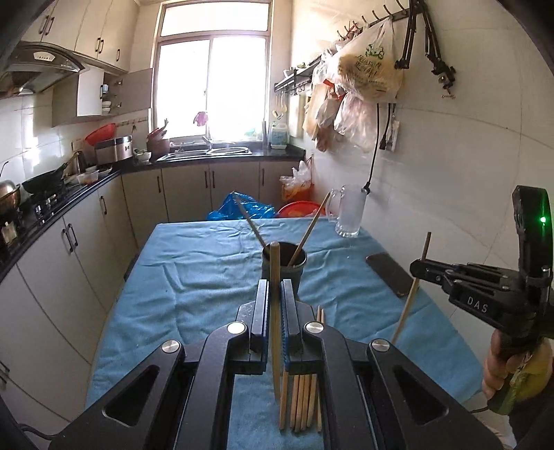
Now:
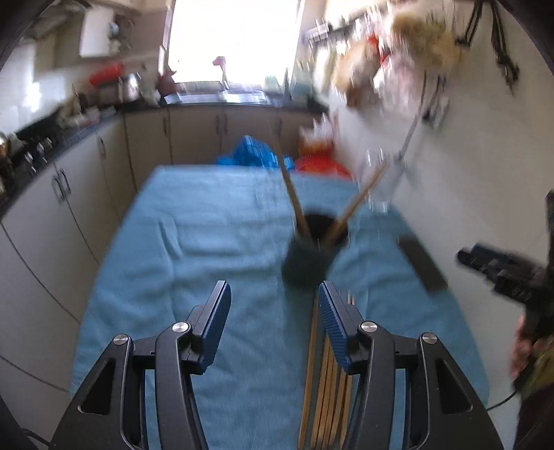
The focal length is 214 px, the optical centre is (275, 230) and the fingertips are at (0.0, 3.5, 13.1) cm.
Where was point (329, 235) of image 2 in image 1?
[291, 258]
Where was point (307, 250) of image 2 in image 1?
[275, 273]
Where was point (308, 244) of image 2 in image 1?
[275, 268]
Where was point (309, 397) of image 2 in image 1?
[287, 384]
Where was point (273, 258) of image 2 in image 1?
[253, 284]
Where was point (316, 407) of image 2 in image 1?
[293, 391]
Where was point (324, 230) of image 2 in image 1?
[290, 256]
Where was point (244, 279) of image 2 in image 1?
[232, 301]
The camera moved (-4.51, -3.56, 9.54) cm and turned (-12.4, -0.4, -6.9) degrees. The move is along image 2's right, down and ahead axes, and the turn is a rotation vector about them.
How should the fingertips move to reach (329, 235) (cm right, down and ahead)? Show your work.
Same point in image 1: (291, 258)
Lens distortion: small
Corrected for the turn = (291, 258) rotated by (12.4, 0.4, 6.9) degrees = (292, 213)
Disparity in x = 292 - 329 = -37 px
Pixels from centre = 292 - 275 = 17 px
Depth = (focal length * move right - pixels from centre * move ahead) / disparity = (214 * (-4.51) - 17 * 9.54) / (-37) = (-965.14 - 162.18) / (-37) = -1127.32 / (-37) = 30.5 cm
Right of the camera = (x - centre x) * depth / focal length = (329 - 275) * 30.5 / 214 = 7.7 cm
Down from the camera = (y - centre y) * depth / focal length = (235 - 230) * 30.5 / 214 = 0.7 cm
From the fingertips = (right, down, depth) - fingertips = (7.7, 0.7, 30.5) - (0.0, 3.5, 13.1) = (7.7, -2.8, 17.4) cm
Would the fingertips close on that exact spot? no
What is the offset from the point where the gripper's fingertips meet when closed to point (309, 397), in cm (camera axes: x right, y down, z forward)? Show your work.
Same point in image 1: (287, 384)
Lens distortion: too large to triangulate
Depth ~ 19.8 cm
Right of the camera ~ 4.1 cm
Down from the camera ~ 20.2 cm
From the fingertips = (right, down, depth) - fingertips = (4.1, 20.2, 19.8) - (0.0, 3.5, 13.1) = (4.1, 16.7, 6.7) cm
Would the fingertips close on that exact spot? no
